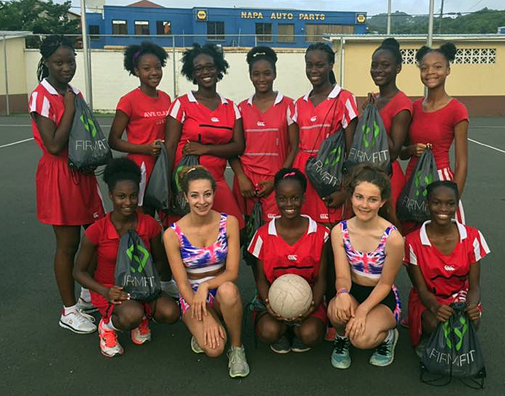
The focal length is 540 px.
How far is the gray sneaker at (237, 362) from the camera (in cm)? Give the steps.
Edge pixels: (238, 346), (238, 378)
True size across the line of sight ≈ 20.5 cm
Size in the image = 378 - 346 = 32 px
Depth = focal length * true size / size in the image = 540 * 20.5 / 32 = 345.9 cm
